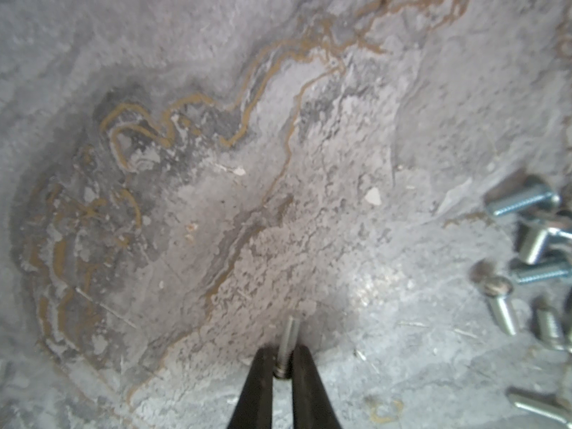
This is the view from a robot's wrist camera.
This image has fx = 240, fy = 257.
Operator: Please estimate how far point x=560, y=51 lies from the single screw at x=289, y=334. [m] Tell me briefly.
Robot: About 0.113 m.
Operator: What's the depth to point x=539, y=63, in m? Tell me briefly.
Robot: 0.069 m.
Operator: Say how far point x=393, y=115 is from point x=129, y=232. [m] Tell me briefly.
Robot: Close to 0.090 m.
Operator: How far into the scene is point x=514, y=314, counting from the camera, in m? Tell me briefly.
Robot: Point x=514, y=314 sits about 0.085 m away.
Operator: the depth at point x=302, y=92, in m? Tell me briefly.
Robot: I'd estimate 0.070 m.
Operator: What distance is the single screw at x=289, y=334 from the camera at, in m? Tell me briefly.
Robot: Maybe 0.085 m.
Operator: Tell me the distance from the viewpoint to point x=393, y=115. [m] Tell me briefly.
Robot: About 0.072 m from the camera.
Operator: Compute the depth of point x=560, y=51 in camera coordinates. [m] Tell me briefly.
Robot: Point x=560, y=51 sits about 0.069 m away.
